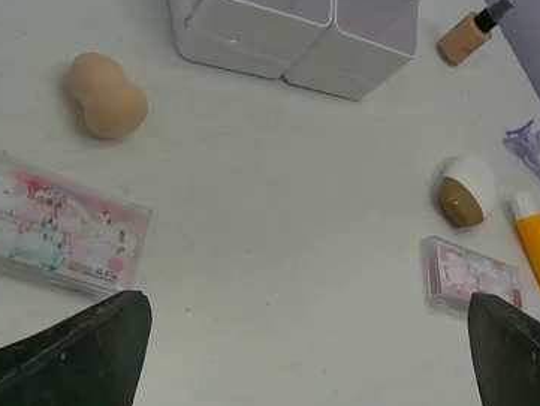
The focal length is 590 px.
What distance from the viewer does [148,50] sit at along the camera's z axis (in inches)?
17.27

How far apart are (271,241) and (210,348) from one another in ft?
0.308

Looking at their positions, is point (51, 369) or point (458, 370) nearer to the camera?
point (51, 369)

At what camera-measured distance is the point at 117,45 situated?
425 mm

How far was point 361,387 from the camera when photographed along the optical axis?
400 millimetres

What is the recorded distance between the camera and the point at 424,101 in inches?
23.84

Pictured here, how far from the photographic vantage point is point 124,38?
1.420 feet

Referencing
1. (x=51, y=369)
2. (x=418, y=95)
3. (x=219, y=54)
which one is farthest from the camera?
(x=418, y=95)

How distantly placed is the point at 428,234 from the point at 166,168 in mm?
243

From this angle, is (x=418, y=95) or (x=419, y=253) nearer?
(x=419, y=253)

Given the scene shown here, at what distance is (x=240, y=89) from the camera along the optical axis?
1.541 feet

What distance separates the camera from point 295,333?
0.393 meters

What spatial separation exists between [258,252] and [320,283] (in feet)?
0.175

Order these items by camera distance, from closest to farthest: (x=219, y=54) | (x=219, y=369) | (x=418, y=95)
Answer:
(x=219, y=369) < (x=219, y=54) < (x=418, y=95)

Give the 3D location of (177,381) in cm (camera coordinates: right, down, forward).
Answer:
(-5.3, 10.2, 33.6)

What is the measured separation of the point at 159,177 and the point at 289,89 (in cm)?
16.0

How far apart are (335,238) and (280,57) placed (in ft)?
0.485

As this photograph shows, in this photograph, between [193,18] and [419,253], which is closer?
[193,18]

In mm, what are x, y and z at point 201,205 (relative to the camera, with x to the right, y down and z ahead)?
(-45, 2, 400)

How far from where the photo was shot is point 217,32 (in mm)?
429

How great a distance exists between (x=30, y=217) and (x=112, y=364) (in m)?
0.217

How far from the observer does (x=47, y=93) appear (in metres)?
0.379

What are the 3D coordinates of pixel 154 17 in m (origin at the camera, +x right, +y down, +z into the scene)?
(-0.085, -0.138, 0.457)
